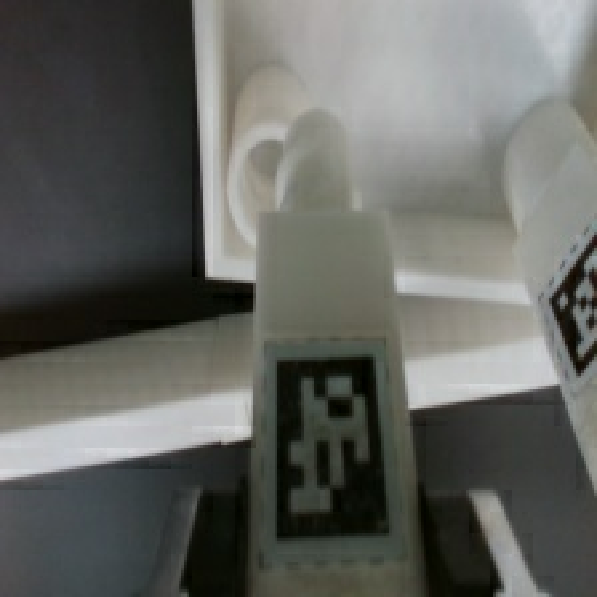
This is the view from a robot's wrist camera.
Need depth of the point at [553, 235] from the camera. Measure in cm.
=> Estimated at 15.0 centimeters.
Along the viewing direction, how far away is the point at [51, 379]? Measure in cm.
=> Its depth is about 21.2 centimeters.
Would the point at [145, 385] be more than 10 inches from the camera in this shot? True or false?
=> False.
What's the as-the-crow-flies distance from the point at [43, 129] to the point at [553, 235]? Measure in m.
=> Around 0.198 meters, point to point.
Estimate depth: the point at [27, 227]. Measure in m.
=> Its depth is about 0.192 meters.
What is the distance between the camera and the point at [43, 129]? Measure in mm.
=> It's roughly 173 millimeters from the lens.
